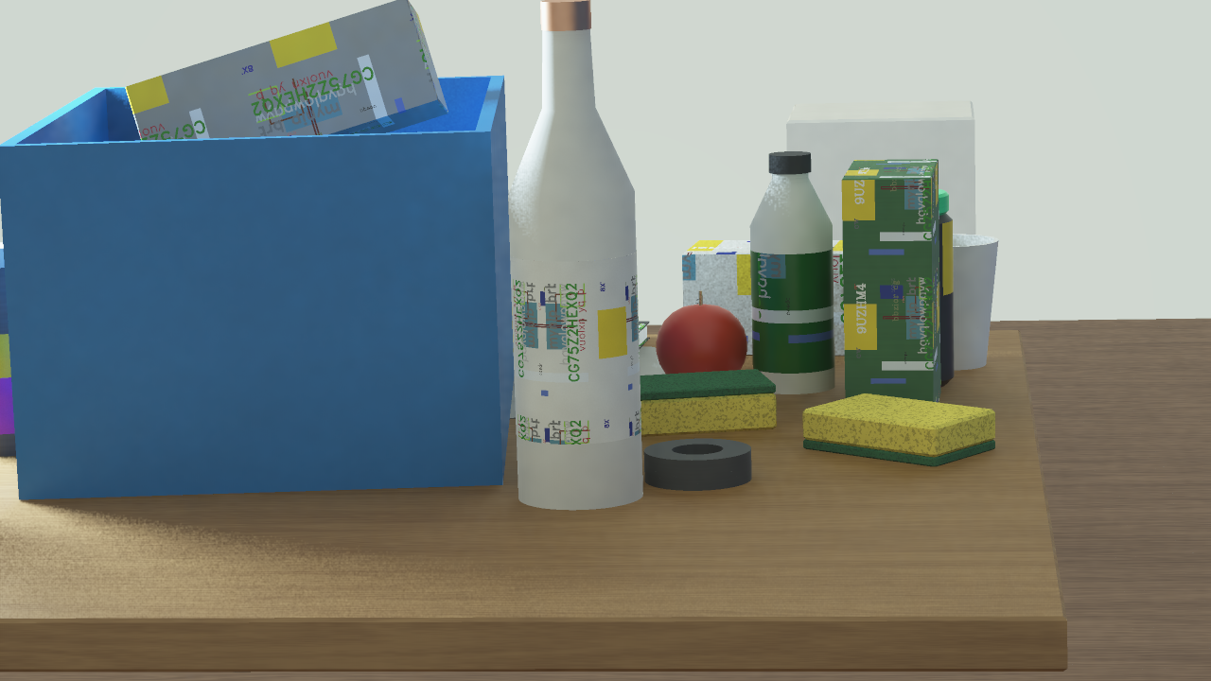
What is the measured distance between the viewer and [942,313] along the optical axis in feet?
7.309

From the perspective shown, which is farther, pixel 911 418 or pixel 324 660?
pixel 911 418

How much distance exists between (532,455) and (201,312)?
0.226 m

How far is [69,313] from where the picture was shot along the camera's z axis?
1941 mm

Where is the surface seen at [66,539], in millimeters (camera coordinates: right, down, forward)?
(-315, 117, 1853)

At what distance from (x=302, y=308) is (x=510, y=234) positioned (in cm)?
14.5

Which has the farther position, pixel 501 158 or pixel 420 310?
pixel 501 158

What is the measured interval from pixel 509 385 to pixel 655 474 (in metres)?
0.272

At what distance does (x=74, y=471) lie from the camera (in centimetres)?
195.8

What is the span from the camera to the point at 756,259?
7.329 feet

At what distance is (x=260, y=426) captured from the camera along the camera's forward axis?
1954mm

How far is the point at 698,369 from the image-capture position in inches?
87.90

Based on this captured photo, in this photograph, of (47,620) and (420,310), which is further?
(420,310)

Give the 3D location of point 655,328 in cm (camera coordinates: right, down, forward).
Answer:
(10.6, -2.5, 676.2)

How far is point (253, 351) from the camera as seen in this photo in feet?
6.386

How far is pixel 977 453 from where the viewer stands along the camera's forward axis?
201.4 cm

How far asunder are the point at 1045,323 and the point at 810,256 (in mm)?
4524

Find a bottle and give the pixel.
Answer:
(574, 290)
